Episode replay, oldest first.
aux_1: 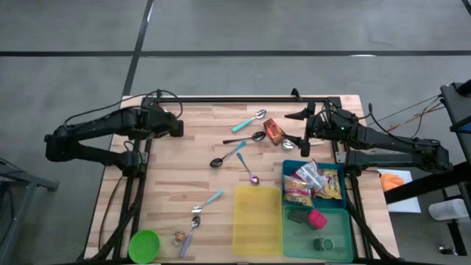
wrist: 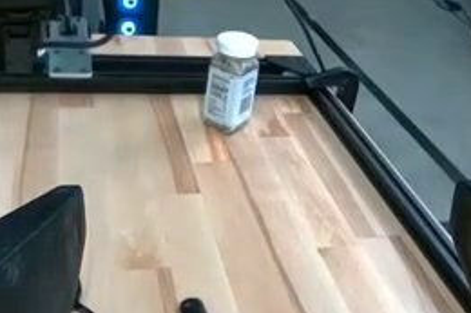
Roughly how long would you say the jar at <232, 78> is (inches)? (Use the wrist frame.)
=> 4.3 inches.
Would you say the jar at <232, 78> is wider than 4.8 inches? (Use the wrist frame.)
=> No.
